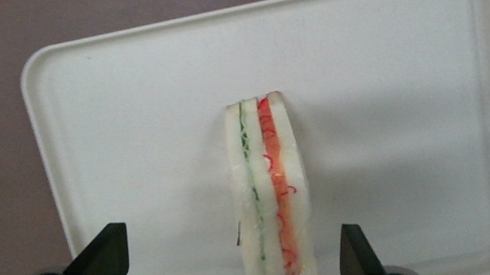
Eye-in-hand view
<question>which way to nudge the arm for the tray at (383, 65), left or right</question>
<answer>It's right for the tray at (383, 65).</answer>
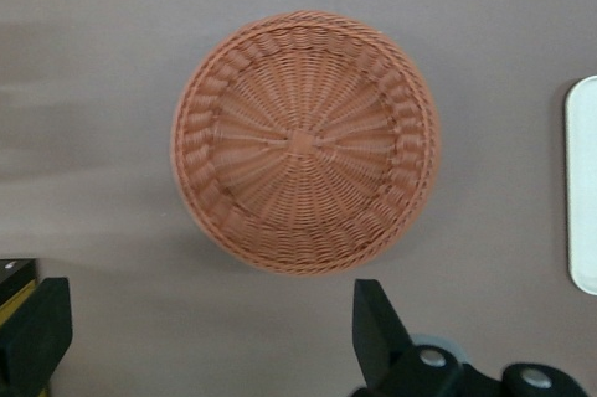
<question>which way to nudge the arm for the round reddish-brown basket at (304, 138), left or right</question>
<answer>It's right for the round reddish-brown basket at (304, 138).</answer>
